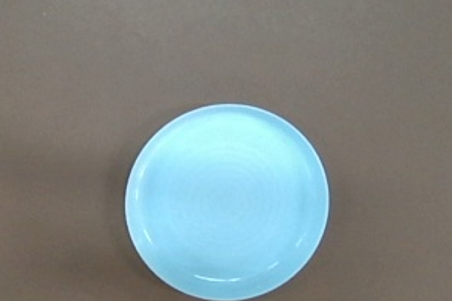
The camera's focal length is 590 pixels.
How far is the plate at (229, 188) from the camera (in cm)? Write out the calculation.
True size ≈ 18.1 cm
Edges: (125, 202), (327, 202)
Apparent size = 327 − 125 = 202 px
Distance = focal length × true size ÷ apparent size = 590 × 18.1 ÷ 202 = 52.9 cm
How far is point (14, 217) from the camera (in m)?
0.564
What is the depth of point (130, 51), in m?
0.523
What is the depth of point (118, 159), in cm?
54.6
